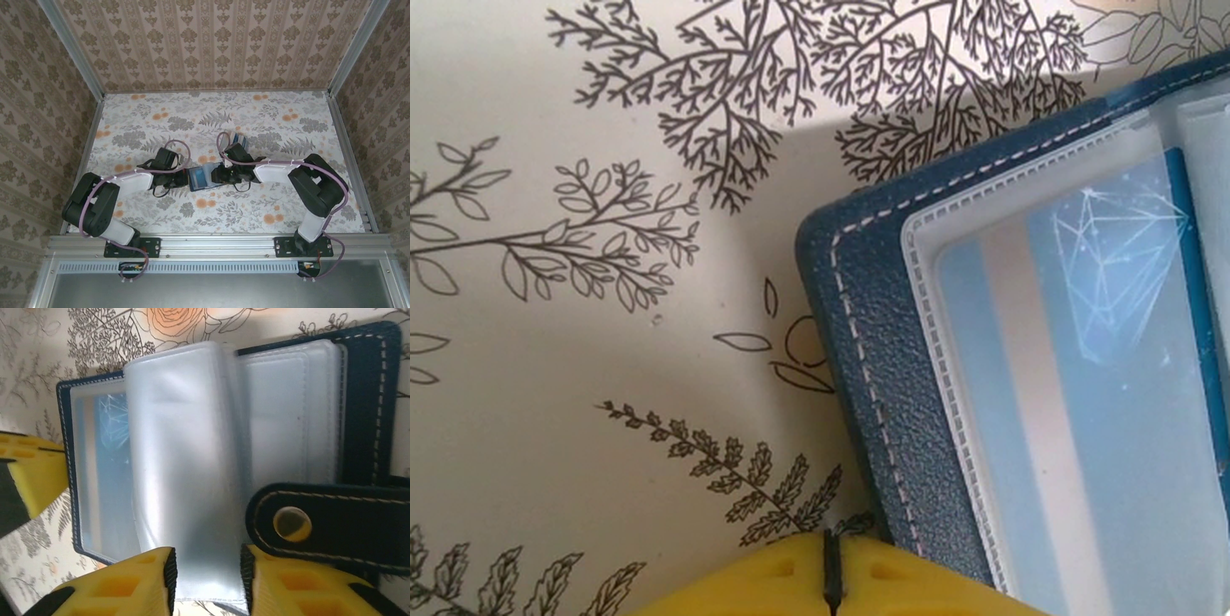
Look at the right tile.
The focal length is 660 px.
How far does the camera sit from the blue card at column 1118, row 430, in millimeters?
102 millimeters
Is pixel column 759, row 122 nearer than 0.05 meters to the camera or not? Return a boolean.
False
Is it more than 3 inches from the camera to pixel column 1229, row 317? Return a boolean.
True
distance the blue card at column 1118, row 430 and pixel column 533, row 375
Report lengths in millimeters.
85 millimeters
